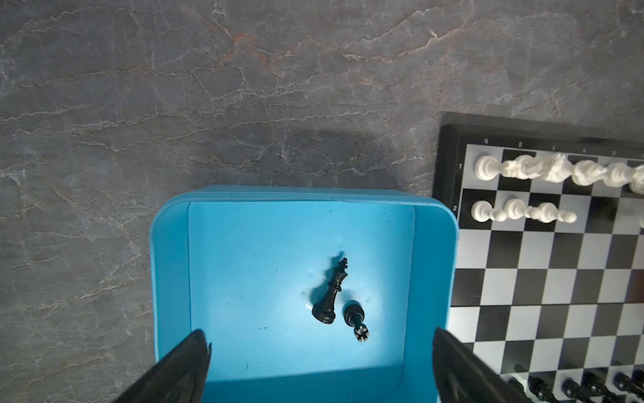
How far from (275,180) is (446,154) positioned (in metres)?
0.138

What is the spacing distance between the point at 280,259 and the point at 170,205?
9.4 cm

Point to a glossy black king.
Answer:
[329, 294]

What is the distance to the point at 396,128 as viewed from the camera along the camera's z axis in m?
0.202

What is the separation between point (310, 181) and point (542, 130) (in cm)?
21.3

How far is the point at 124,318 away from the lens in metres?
0.191

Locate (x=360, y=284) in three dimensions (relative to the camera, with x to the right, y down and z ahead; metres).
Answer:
(0.033, 0.066, 0.214)

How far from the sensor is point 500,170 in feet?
0.592

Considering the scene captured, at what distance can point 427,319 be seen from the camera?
189 mm

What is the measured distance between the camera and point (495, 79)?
20.9 centimetres

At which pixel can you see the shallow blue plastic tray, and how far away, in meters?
(169, 261), 0.153 meters

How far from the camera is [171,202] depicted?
13.0 centimetres

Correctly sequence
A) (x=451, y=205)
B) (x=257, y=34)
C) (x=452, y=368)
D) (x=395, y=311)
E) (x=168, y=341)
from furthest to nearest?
(x=395, y=311), (x=451, y=205), (x=257, y=34), (x=168, y=341), (x=452, y=368)

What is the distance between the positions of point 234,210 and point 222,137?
5.1 cm

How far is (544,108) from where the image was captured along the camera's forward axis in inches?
8.64

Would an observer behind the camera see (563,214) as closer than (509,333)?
Yes

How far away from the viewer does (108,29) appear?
0.165 m

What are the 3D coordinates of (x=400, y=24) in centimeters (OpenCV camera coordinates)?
(6.1, -12.9, 19.1)

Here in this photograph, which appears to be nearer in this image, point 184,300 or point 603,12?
point 184,300
